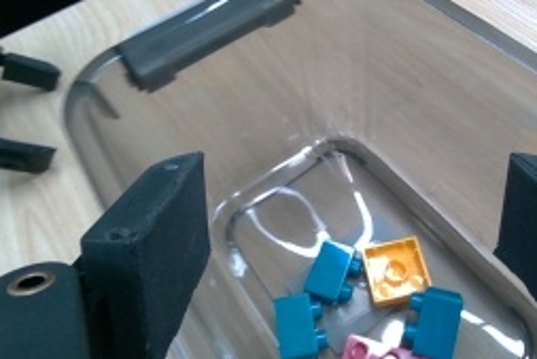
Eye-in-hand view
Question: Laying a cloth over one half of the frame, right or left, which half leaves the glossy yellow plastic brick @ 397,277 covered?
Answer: right

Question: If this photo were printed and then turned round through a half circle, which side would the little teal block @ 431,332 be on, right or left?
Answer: left

